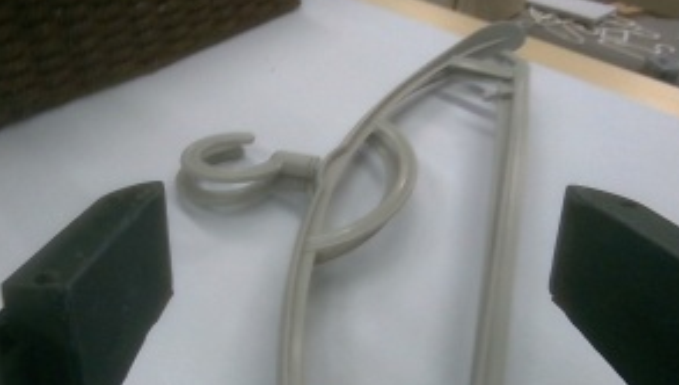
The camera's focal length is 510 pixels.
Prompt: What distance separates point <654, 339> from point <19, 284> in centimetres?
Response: approx. 9.1 cm

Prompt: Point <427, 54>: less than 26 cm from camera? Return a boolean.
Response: false

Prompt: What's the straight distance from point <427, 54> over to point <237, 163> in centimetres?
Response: approx. 21.4 cm

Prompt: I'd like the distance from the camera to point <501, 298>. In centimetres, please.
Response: approx. 22.2 cm

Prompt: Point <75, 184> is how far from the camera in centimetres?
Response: approx. 29.8 cm

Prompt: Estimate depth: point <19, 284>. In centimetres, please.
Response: approx. 6.2 cm

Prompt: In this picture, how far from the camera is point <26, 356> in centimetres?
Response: approx. 6.4 cm

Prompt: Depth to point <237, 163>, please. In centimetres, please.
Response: approx. 32.0 cm

